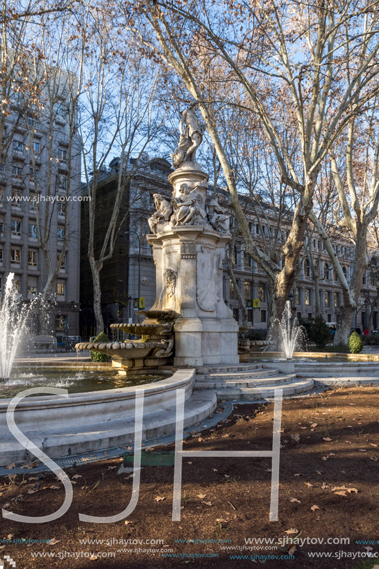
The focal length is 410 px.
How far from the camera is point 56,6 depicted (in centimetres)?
1038

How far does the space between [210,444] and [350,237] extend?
27694 millimetres

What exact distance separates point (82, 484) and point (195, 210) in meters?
7.41

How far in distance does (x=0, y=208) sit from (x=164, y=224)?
26.6m

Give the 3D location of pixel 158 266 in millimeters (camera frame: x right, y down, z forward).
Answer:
(-848, -492, 11086)

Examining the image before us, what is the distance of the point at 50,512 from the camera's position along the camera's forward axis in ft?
10.6

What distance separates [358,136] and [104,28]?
513 inches

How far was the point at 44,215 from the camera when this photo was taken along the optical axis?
35.6m

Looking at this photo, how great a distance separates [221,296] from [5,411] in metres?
6.86

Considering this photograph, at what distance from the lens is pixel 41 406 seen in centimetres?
467

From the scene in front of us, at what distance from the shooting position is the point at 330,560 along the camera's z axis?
263 cm

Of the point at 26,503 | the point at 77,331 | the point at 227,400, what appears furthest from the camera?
the point at 77,331

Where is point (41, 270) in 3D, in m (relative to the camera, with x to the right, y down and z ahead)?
(-12.96, -1.19, 35.44)

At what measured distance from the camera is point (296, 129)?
2062 centimetres

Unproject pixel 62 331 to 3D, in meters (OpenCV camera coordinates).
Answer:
(-11.35, 4.23, 36.38)

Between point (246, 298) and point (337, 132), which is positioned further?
point (246, 298)

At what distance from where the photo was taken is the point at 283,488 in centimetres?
368

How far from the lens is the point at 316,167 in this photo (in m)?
14.1

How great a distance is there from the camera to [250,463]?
4.35 metres

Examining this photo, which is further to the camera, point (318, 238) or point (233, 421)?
point (318, 238)

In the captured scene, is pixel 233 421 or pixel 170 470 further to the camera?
pixel 233 421

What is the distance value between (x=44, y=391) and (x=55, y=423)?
124cm

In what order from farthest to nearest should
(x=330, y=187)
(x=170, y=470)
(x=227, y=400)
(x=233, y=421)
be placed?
1. (x=330, y=187)
2. (x=227, y=400)
3. (x=233, y=421)
4. (x=170, y=470)
